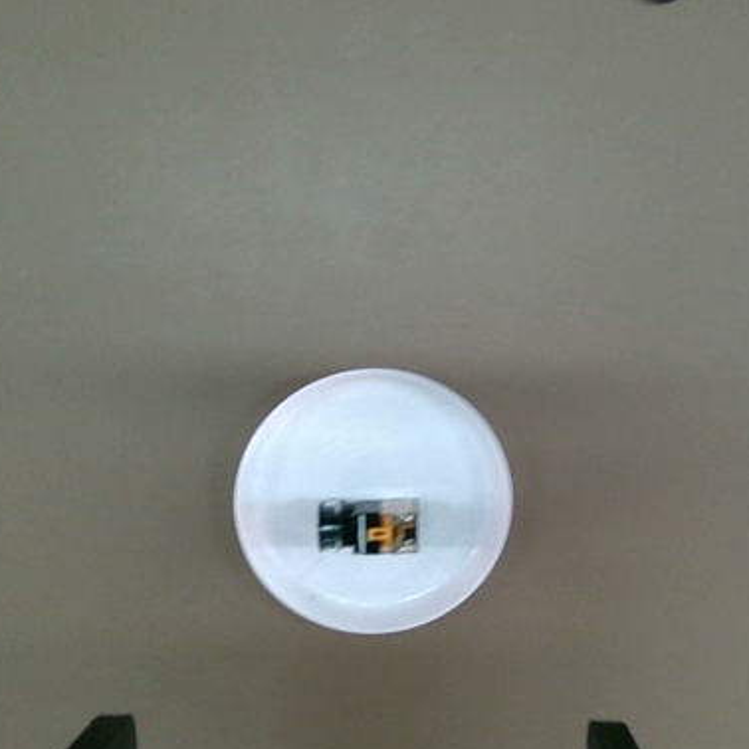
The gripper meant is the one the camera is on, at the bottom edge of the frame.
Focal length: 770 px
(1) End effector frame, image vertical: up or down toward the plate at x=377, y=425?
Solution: In my own camera frame, to point at the plate at x=377, y=425 I have to go up.
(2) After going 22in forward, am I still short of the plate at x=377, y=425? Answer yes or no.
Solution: no
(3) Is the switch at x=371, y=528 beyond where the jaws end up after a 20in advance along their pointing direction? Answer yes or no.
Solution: no
